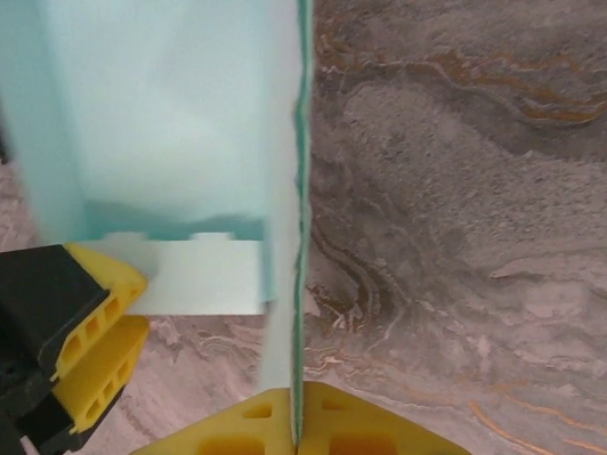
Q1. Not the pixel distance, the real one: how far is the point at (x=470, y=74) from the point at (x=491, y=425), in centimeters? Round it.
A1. Around 17 cm.

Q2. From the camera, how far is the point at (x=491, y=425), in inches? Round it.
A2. I'd say 8 in.

